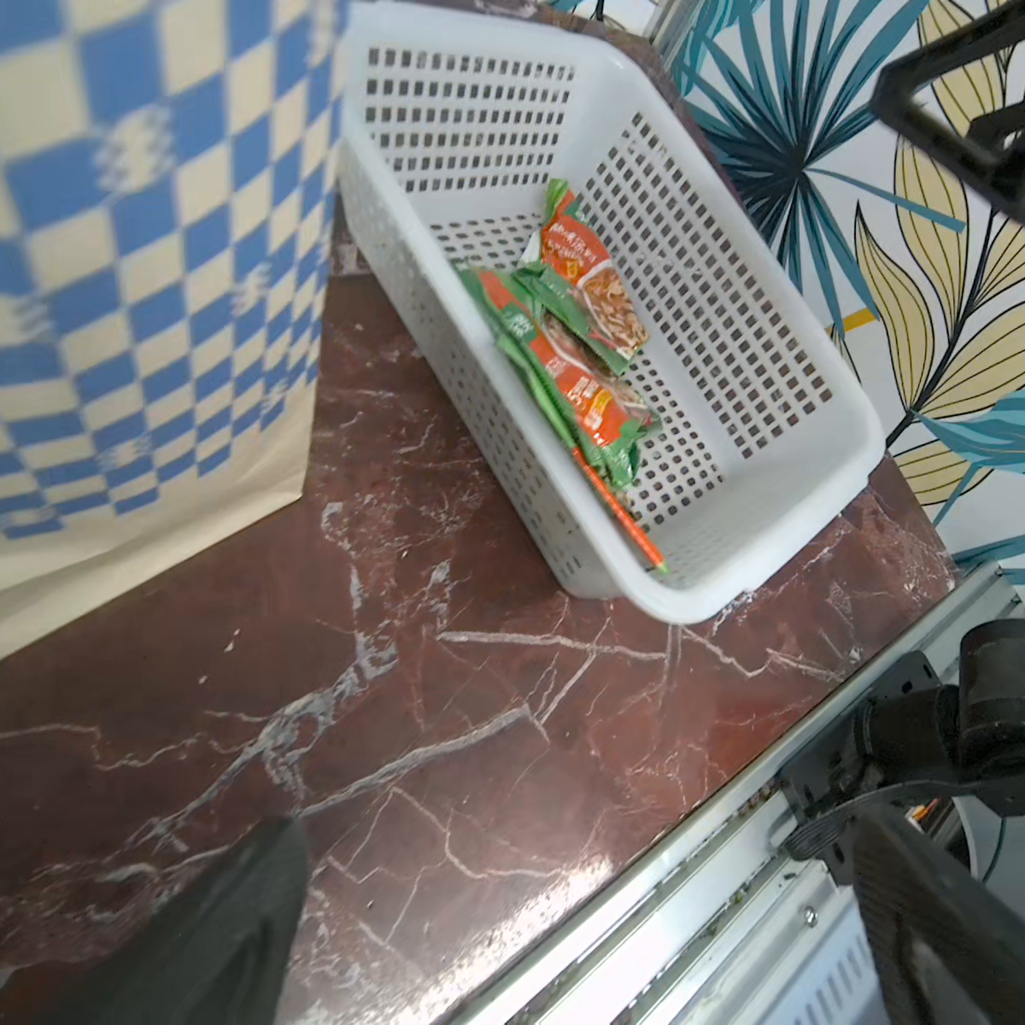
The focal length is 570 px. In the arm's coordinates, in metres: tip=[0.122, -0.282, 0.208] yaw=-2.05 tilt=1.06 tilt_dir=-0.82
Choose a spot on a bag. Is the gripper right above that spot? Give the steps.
Bag: pixel (46, 197)
Going straight down, the gripper lands at: (346, 841)
Error right in the picture: about -0.095 m
Error up in the picture: about 0.076 m
Picture right, in the arm's axes = (cos(yaw), sin(yaw)) = (cos(-2.05), sin(-2.05)) = (-0.461, -0.887)
Picture up, in the arm's axes = (-sin(yaw), cos(yaw)) = (0.887, -0.461)
Move = error right * picture right + error up * picture up = -0.095 * (-0.461, -0.887) + 0.076 * (0.887, -0.461) = (0.111, 0.049) m
New position = tip + move = (0.122, -0.282) + (0.111, 0.049) = (0.233, -0.233) m
Length of the move = sqrt(0.111^2 + 0.049^2) = 0.121 m
Lined up (within 0.02 m)? 0.121 >= 0.02, so no
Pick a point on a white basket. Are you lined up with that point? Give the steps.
White basket: pixel (485, 104)
Going straight down, the gripper lands at: (346, 841)
Error right in the picture: about 0.003 m
Error up in the picture: about 0.405 m
Picture right, in the arm's axes = (cos(yaw), sin(yaw)) = (cos(-2.05), sin(-2.05)) = (-0.461, -0.887)
Picture up, in the arm's axes = (-sin(yaw), cos(yaw)) = (0.887, -0.461)
Move = error right * picture right + error up * picture up = 0.003 * (-0.461, -0.887) + 0.405 * (0.887, -0.461) = (0.358, -0.189) m
New position = tip + move = (0.122, -0.282) + (0.358, -0.189) = (0.480, -0.471) m
Length of the move = sqrt(0.358^2 + (-0.189)^2) = 0.405 m
Lined up (within 0.02 m)? 0.405 >= 0.02, so no
